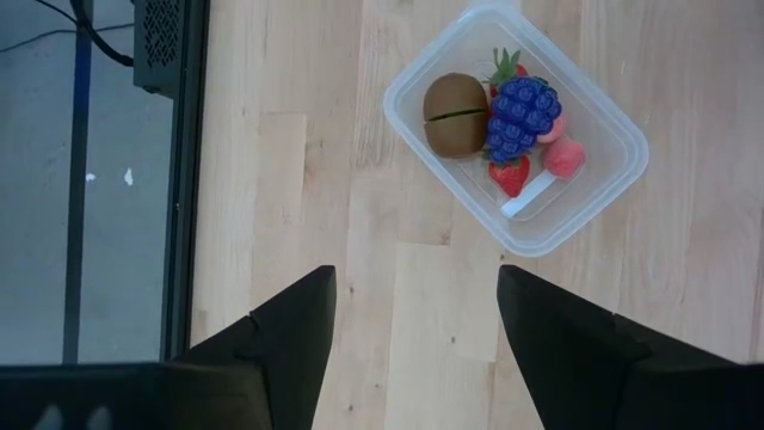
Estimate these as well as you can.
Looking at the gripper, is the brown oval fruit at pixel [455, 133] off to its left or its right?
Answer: right
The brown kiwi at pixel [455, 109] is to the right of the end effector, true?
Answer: yes
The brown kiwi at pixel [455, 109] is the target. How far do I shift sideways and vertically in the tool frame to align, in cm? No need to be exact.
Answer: right by 4 centimetres; up by 3 centimetres
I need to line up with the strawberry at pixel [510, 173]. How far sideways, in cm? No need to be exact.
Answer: right by 9 centimetres
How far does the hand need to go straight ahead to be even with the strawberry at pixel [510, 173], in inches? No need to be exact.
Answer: 8 inches
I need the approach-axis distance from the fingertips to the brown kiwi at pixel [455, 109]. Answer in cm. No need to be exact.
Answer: 20 centimetres
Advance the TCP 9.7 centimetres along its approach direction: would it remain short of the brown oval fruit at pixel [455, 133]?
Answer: yes
